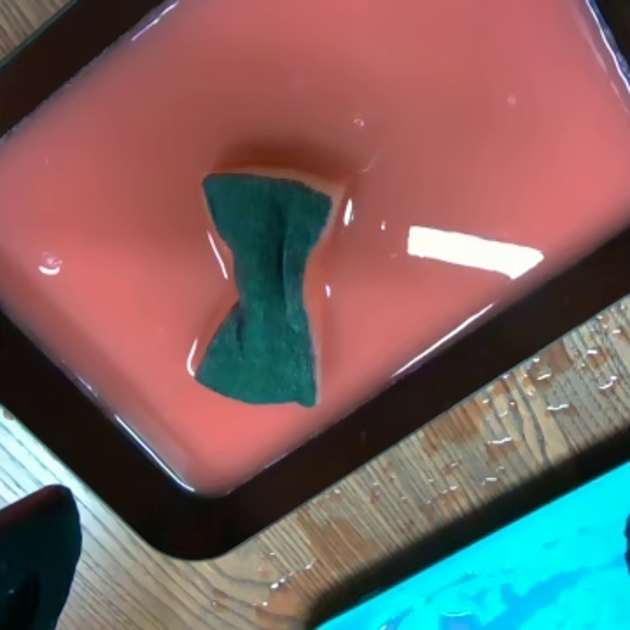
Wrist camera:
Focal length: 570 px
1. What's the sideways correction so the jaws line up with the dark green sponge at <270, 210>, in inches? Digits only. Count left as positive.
1.2
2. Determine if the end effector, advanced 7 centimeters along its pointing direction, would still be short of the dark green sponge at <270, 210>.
yes
